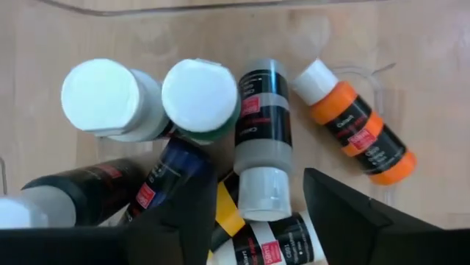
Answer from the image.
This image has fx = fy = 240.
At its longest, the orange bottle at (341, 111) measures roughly 95 mm.
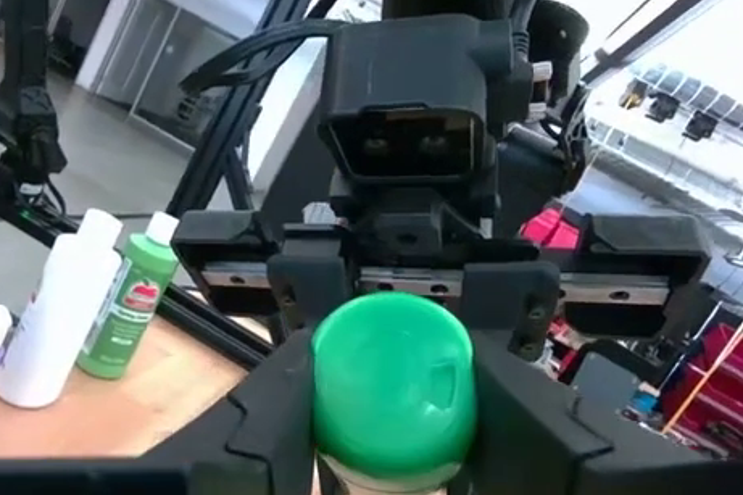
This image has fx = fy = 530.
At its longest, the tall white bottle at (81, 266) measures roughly 164 mm.
